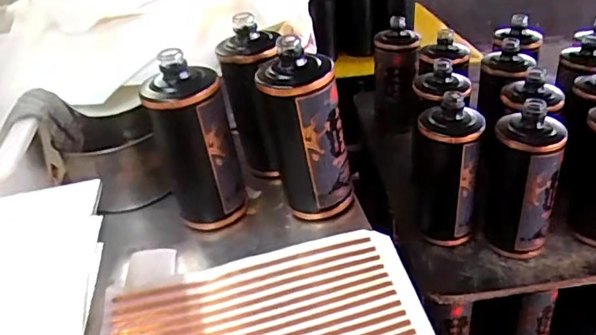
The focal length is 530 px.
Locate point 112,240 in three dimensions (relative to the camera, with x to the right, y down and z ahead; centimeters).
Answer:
(-21.1, 8.3, 63.7)

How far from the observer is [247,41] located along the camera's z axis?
610mm

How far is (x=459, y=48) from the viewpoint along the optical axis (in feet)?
2.639

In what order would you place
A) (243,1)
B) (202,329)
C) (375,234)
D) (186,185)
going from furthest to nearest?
(243,1), (186,185), (375,234), (202,329)

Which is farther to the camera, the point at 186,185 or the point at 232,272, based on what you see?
the point at 186,185

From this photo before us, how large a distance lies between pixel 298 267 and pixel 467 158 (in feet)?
0.771

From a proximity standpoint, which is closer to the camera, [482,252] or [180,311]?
[180,311]

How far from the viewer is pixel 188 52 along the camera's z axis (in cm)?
76.3

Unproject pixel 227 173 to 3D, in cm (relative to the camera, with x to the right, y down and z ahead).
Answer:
(-7.5, 0.6, 58.4)

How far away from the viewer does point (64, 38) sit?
797 millimetres

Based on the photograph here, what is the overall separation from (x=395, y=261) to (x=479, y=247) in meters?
0.197

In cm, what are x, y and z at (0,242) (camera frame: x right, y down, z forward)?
(-22.4, 5.6, 43.0)

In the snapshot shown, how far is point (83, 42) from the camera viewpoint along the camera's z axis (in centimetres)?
79.1

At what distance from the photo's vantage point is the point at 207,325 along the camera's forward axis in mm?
491

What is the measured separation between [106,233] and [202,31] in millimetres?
312

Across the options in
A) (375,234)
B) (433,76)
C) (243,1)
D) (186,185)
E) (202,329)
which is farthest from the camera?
(243,1)

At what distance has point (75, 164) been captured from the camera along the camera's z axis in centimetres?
65.1

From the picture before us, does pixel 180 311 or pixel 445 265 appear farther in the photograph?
pixel 445 265

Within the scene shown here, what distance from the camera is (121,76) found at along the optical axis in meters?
0.757

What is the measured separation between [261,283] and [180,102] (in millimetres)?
192

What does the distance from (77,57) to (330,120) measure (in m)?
0.432

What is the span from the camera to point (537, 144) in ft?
1.835

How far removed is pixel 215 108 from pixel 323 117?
0.110 metres
